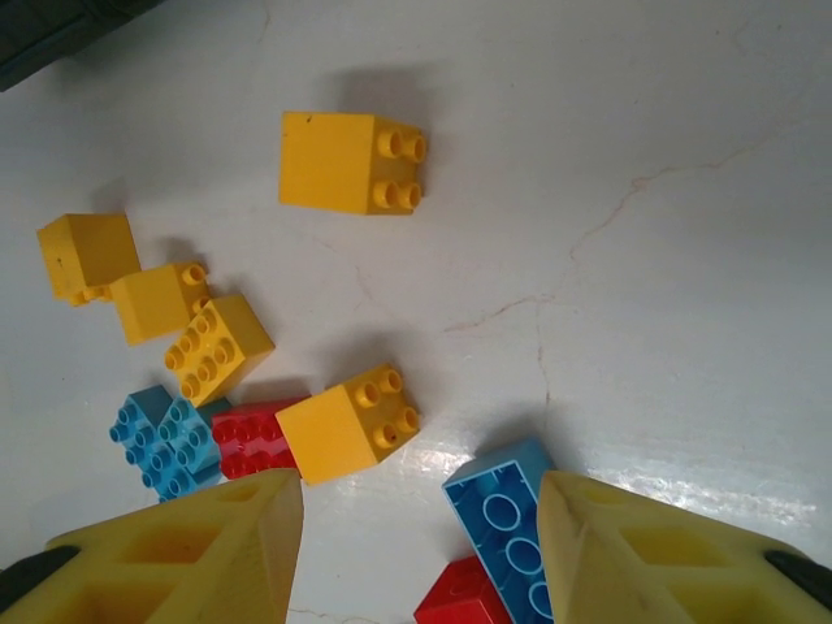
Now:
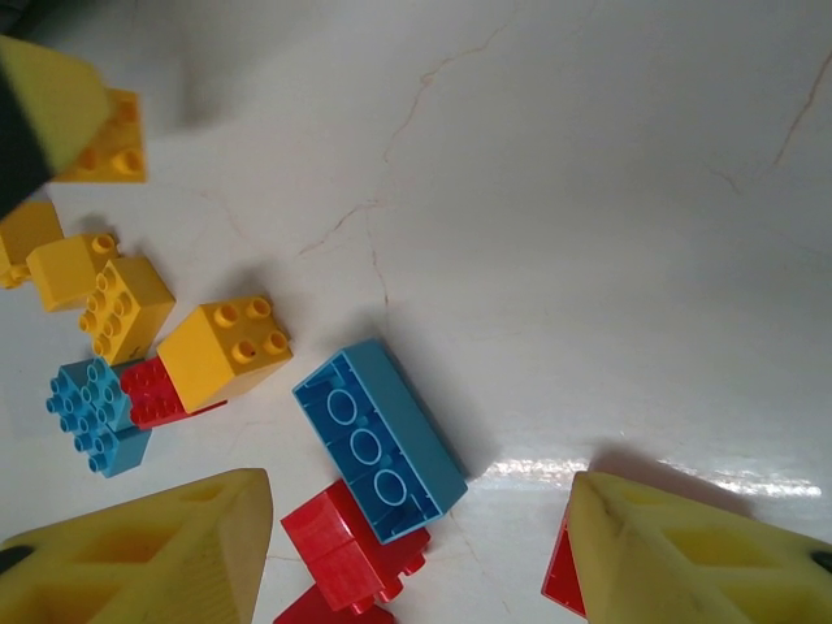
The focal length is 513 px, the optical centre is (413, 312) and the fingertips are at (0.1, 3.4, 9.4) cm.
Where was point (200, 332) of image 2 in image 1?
[339, 411]
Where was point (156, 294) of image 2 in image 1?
[258, 341]
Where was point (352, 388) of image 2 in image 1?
[519, 497]
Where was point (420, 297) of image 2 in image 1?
[591, 403]
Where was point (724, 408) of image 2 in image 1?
out of view
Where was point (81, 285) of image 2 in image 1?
[172, 321]
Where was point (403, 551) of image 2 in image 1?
out of view
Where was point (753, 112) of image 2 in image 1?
out of view
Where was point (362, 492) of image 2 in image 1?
[512, 597]
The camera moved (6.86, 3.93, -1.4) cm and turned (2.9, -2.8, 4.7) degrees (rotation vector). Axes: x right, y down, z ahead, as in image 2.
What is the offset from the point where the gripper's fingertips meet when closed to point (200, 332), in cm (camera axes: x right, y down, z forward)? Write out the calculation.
Match in image 1: (339, 411)
Lens distortion: small
Corrected for the turn = (339, 411) rotated by (-2.9, 2.8, -4.7) degrees = (373, 442)
Shift in x = 373 - 200 = 173 px
Pixels from centre = 373 - 413 = -40 px
Depth = (focal length × move right - pixels from centre × move ahead) / shift = (513 × 6.86 - (-40) × (-1.4)) / 173 = (3519.18 - 56) / 173 = 3463.18 / 173 = 20.0 cm
Right of the camera = (x - centre x) × depth / focal length = (200 - 413) × 20.0 / 513 = -8.3 cm
Down from the camera = (y - centre y) × depth / focal length = (332 - 312) × 20.0 / 513 = 0.8 cm
Offset = (right, down, depth) - fingertips = (-8.3, 0.8, 20.0) - (0.1, 3.4, 9.4) = (-8.4, -2.6, 10.6) cm
Would closing now pinch that exact spot? no
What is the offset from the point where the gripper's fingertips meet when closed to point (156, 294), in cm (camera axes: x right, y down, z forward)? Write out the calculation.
Match in image 1: (258, 341)
Lens distortion: small
Corrected for the turn = (258, 341) rotated by (-2.9, 2.8, -4.7) degrees = (288, 378)
Shift in x = 288 - 156 = 132 px
Pixels from centre = 288 - 413 = -125 px
Depth = (focal length × move right - pixels from centre × move ahead) / shift = (513 × 6.86 - (-125) × (-1.4)) / 132 = (3519.18 - 175) / 132 = 3344.18 / 132 = 25.3 cm
Right of the camera = (x - centre x) × depth / focal length = (156 - 413) × 25.3 / 513 = -12.7 cm
Down from the camera = (y - centre y) × depth / focal length = (294 - 312) × 25.3 / 513 = -0.9 cm
Offset = (right, down, depth) - fingertips = (-12.7, -0.9, 25.3) - (0.1, 3.4, 9.4) = (-12.8, -4.3, 15.9) cm
Would closing now pinch that exact spot? no
